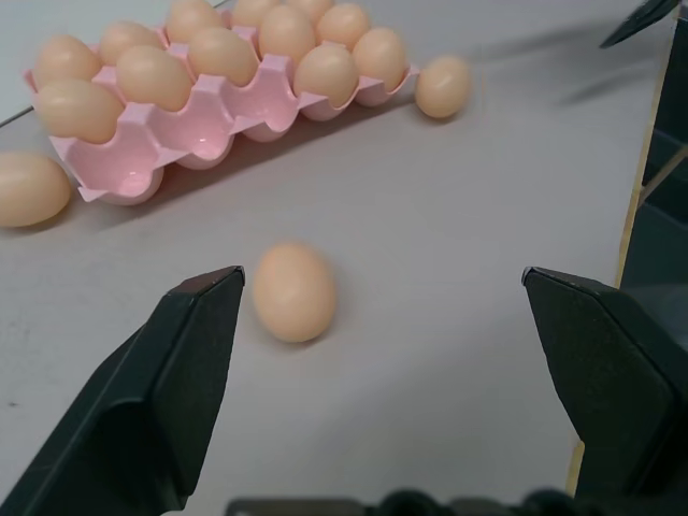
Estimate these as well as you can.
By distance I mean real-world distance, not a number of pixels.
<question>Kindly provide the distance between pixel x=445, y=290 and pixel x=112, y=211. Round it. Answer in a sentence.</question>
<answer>The distance separating pixel x=445, y=290 and pixel x=112, y=211 is roughly 19 cm.</answer>
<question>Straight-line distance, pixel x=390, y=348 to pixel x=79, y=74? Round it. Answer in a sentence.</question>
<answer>The distance of pixel x=390, y=348 from pixel x=79, y=74 is about 25 cm.</answer>
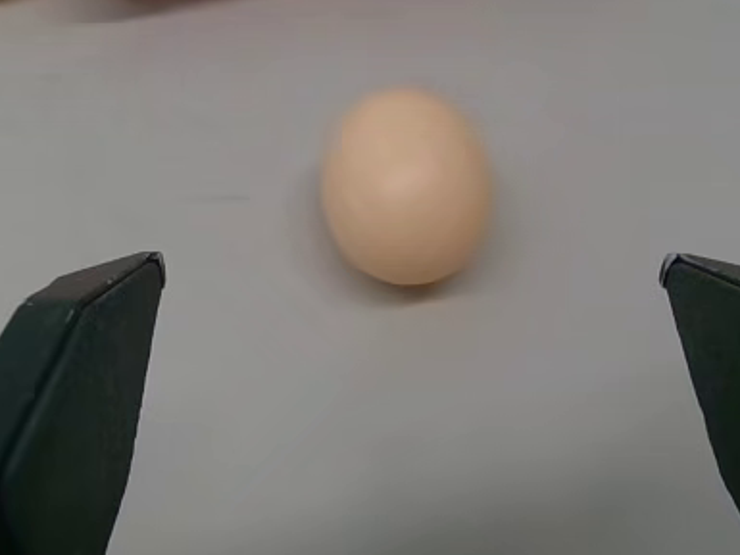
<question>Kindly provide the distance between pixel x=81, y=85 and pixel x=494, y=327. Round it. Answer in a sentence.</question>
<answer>The distance separating pixel x=81, y=85 and pixel x=494, y=327 is roughly 13 cm.</answer>
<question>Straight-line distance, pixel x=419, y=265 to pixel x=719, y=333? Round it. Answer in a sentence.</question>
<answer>The distance of pixel x=419, y=265 from pixel x=719, y=333 is about 8 cm.</answer>
